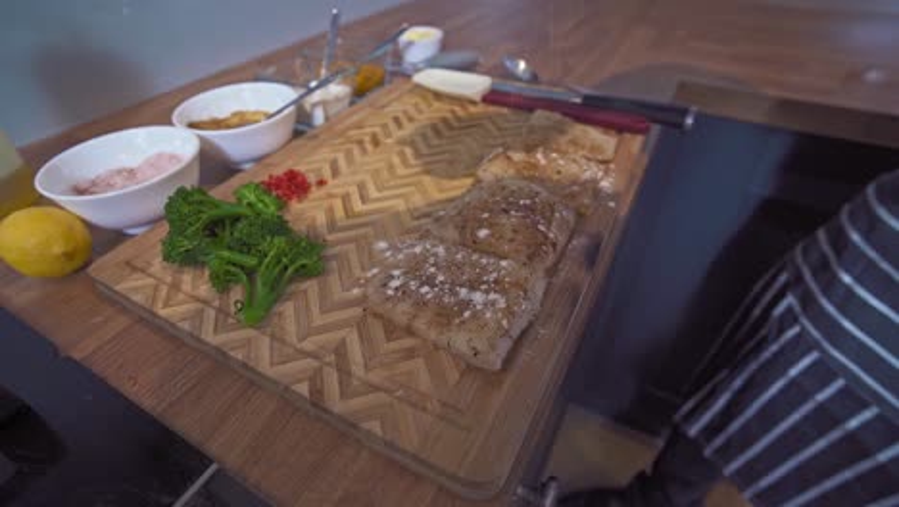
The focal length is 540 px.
The image puts the wooden cutting board at <329, 310> at a depth of 0.40m.
Between the spot at pixel <385, 198> and the spot at pixel <435, 386>, the nearer to the camera turns out to be the spot at pixel <435, 386>.
The camera is separated from the spot at pixel <229, 327> by 0.38m.
Looking through the camera, the seasoned fish fillet at <454, 296> is about 0.40m away.
Measured in 3D, the distance from the seasoned fish fillet at <454, 296> to the wooden cutting board at <329, 310> is 0.09m.
Relative to the camera, the spot at pixel <35, 362> sits at a depth of 0.36m.
Measured in 3D, the distance from the spot at pixel <229, 327> to the spot at pixel <35, 362> is 0.12m.
